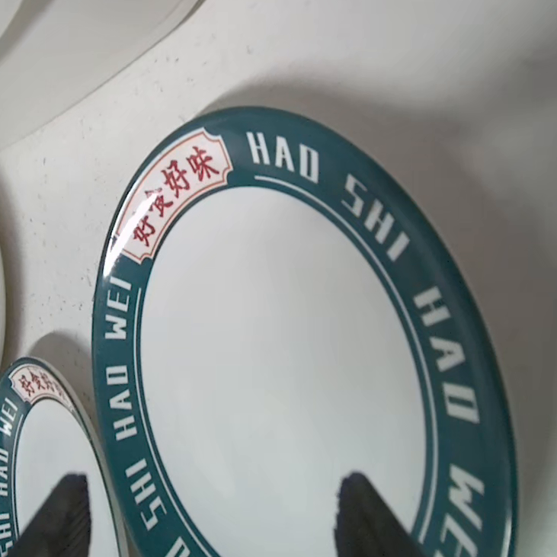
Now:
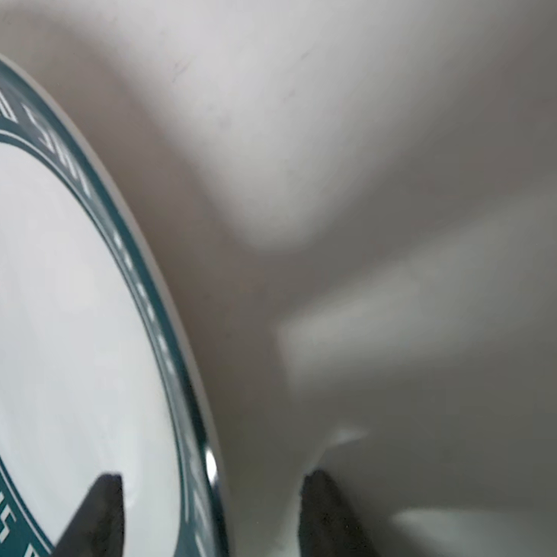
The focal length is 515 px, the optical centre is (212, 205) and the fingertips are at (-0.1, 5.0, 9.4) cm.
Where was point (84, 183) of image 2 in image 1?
[398, 246]
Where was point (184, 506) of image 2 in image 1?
[422, 526]
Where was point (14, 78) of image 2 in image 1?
[352, 151]
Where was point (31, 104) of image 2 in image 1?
[364, 175]
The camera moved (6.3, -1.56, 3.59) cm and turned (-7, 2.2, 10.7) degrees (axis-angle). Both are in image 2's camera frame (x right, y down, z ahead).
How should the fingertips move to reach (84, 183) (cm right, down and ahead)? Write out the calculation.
Match in image 1: (398, 246)
Lens distortion: small
Without the rotation = (398, 246) rotated by (7, -2.2, -10.7) degrees = (375, 150)
Disparity in x = 375 − 84 = 291 px
Pixels from centre = 375 − 212 = 163 px
Depth = (focal length × move right − pixels from centre × move ahead) / disparity = (515 × 6.3 − 163 × 3.59) / 291 = (3244.5 − 585.17) / 291 = 2659.33 / 291 = 9.1 cm
Right of the camera = (x − centre x) × depth / focal length = (84 − 212) × 9.1 / 515 = -2.3 cm
Down from the camera = (y − centre y) × depth / focal length = (183 − 205) × 9.1 / 515 = -0.4 cm
Offset = (right, down, depth) − fingertips = (-2.3, -0.4, 9.1) − (-0.1, 5.0, 9.4) = (-2.2, -5.4, -0.3) cm
Between the fingers? no
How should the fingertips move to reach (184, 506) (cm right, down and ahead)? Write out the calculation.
Match in image 1: (422, 526)
Lens distortion: small
Without the rotation = (422, 526) rotated by (7, -2.2, -10.7) degrees = (434, 402)
Disparity in x = 434 − 184 = 250 px
Pixels from centre = 434 − 212 = 222 px
Depth = (focal length × move right − pixels from centre × move ahead) / disparity = (515 × 6.3 − 222 × 3.59) / 250 = (3244.5 − 796.98) / 250 = 2447.52 / 250 = 9.8 cm
Right of the camera ≈ -0.5 cm
Down from the camera ≈ 5.3 cm
Offset = (right, down, depth) − fingertips = (-0.5, 5.3, 9.8) − (-0.1, 5.0, 9.4) = (-0.4, 0.3, 0.4) cm
Between the fingers? yes
